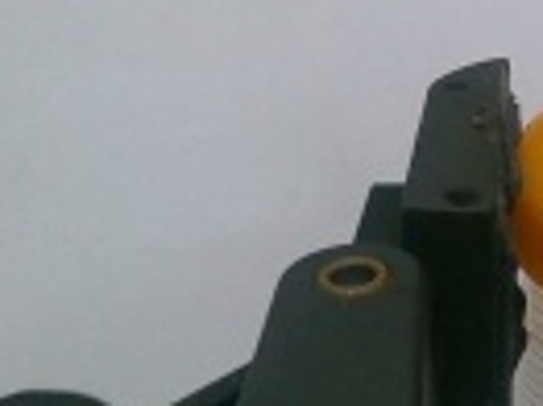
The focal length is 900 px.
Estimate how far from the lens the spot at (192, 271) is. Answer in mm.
About 266 millimetres
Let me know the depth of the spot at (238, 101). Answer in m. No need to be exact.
About 0.31 metres
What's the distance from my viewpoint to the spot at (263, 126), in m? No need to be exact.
About 0.30 metres
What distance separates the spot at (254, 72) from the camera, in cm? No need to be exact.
About 31 centimetres
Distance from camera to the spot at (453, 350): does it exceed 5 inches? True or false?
False
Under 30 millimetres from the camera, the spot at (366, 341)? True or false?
False
